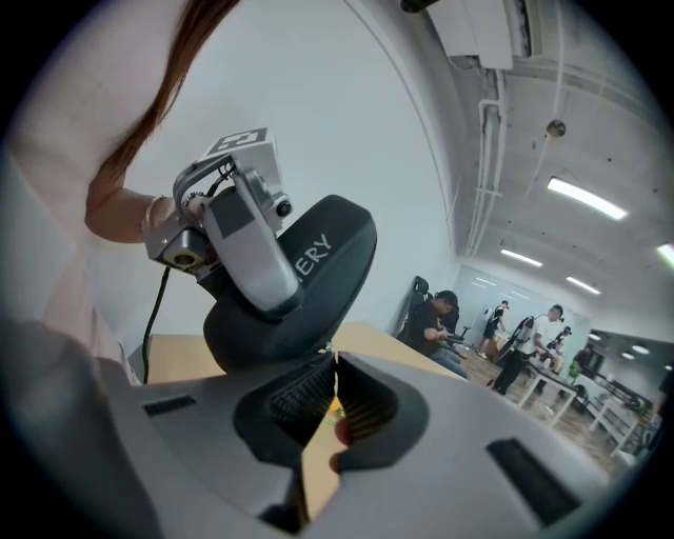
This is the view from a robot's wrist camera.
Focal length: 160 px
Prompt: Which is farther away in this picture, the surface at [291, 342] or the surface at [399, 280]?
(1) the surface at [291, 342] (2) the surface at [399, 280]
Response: (2)

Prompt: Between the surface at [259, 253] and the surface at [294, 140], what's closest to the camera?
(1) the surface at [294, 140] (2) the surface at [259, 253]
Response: (2)

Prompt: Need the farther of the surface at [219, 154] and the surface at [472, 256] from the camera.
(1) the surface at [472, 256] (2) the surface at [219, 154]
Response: (1)

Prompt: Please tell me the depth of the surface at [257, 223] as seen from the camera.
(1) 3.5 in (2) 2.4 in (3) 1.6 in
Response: (1)

